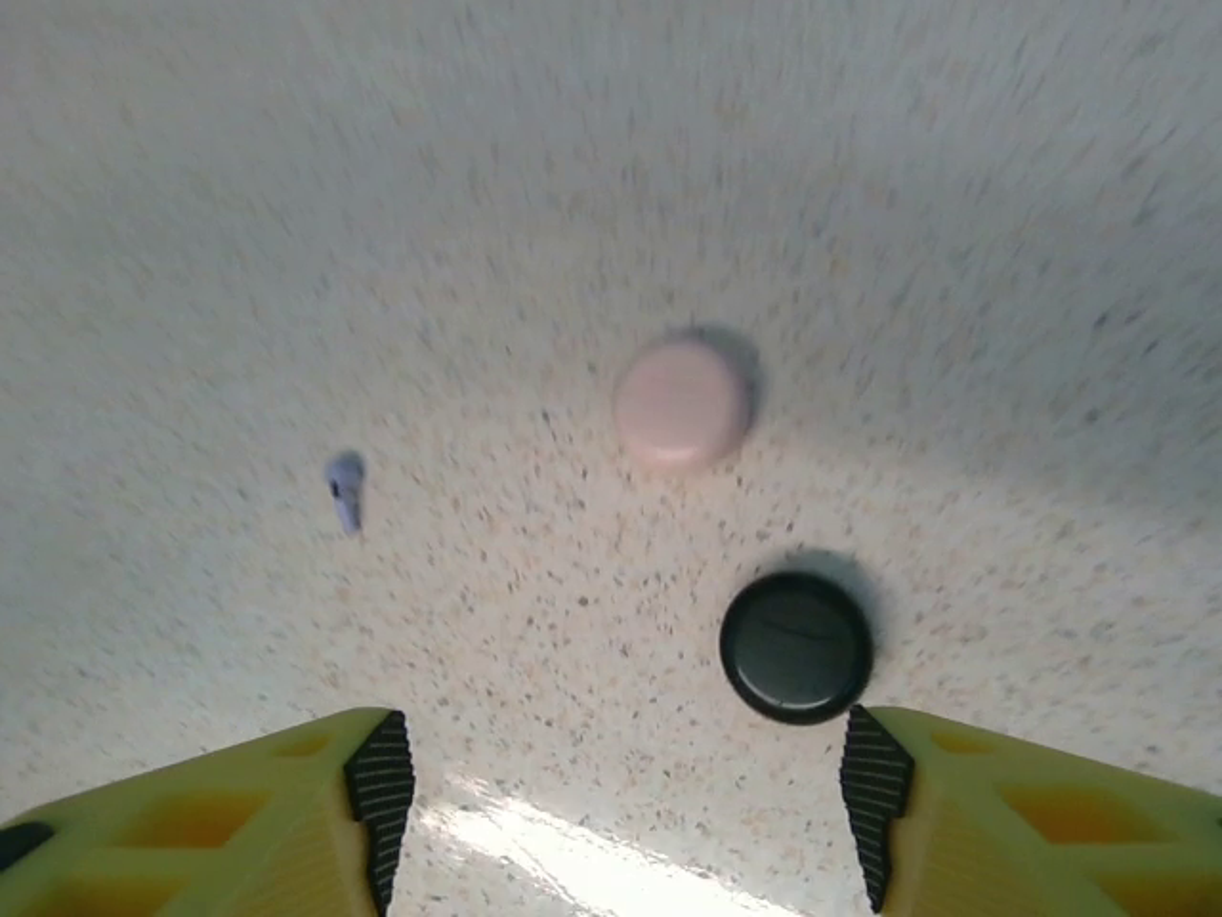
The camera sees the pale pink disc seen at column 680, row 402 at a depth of 261 mm.
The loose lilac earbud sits 316 mm from the camera.
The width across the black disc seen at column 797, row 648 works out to 47 mm.
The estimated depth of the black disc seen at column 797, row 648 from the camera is 236 mm.
